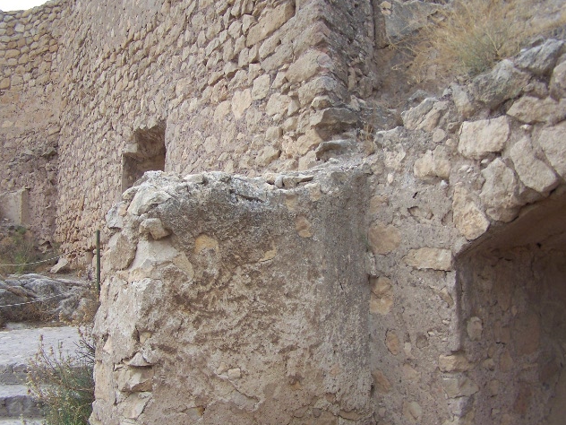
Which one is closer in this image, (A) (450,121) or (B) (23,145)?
(A) (450,121)

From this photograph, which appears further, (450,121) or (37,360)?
(37,360)

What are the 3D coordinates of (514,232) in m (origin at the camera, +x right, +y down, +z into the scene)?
(1.13, 0.10, 2.60)

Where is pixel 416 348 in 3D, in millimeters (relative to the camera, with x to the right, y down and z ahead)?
(676, 685, 2679)

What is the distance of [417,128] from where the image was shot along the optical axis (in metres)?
2.74

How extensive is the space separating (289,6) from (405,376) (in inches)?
103

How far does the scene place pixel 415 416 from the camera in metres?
2.67

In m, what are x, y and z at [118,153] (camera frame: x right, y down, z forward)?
(-2.12, -0.76, 6.78)

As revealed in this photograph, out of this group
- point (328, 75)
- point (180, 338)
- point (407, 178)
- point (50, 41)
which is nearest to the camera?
point (180, 338)

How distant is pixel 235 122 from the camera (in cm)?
428

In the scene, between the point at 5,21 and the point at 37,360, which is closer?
the point at 37,360

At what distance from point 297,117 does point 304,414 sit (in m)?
1.94

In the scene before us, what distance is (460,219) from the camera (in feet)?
8.18

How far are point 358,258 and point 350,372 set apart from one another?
1.97 feet

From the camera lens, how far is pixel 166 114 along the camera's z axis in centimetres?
545

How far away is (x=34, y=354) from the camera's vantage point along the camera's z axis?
4.16m

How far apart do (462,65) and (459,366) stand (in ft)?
5.05

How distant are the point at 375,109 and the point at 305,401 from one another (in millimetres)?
2036

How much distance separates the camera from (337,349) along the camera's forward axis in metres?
2.73

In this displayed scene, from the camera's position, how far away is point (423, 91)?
336 cm

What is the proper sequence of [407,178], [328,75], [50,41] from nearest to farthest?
[407,178]
[328,75]
[50,41]

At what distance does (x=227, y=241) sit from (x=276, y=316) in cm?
44

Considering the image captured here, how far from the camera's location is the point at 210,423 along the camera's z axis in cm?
237
